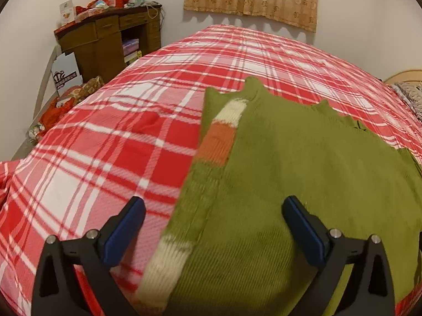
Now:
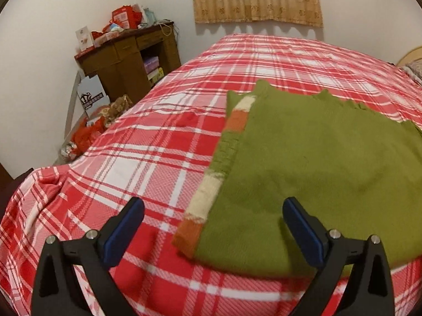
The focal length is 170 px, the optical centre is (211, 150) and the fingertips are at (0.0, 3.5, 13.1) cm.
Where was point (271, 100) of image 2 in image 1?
[265, 109]
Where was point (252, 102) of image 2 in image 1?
[241, 111]
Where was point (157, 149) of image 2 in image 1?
[102, 167]
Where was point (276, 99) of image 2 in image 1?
[271, 108]
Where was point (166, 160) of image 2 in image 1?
[112, 187]
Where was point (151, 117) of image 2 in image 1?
[104, 113]
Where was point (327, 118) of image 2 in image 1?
[328, 137]
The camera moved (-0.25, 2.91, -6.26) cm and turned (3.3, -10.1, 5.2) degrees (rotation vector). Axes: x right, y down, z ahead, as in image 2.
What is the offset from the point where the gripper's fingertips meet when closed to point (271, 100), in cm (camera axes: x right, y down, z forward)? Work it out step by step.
In image 1: (265, 109)
Lens distortion: too large to triangulate
Depth: about 21.4 cm
Right of the camera: about 8.1 cm
Down from the camera: about -6.9 cm
From the fingertips = (right, down, depth) - fingertips = (8.1, -6.9, 21.4) - (0.0, 3.5, 13.1) = (8.1, -10.4, 8.3) cm
Between the fingers? no
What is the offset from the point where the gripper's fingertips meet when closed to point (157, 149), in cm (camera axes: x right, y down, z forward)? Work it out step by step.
In image 1: (102, 167)
Lens distortion: large, but it mostly cancels out here
Without the rotation = (102, 167) rotated by (-3.3, 10.1, -5.2) degrees = (142, 183)
Shift in y = 183 - 149 = 34 px
Pixels from centre = 183 - 150 = 33 px
Depth = (focal length * move down - pixels from centre * move ahead) / shift = (170 * 2.91 - 33 * (-6.26)) / 34 = (494.7 - (-206.58)) / 34 = 701.28 / 34 = 20.6 cm
Right of the camera: about -6.9 cm
Down from the camera: about 0.0 cm
From the fingertips = (right, down, depth) - fingertips = (-6.9, 0.0, 20.6) - (0.0, 3.5, 13.1) = (-6.9, -3.5, 7.5) cm
Between the fingers? no
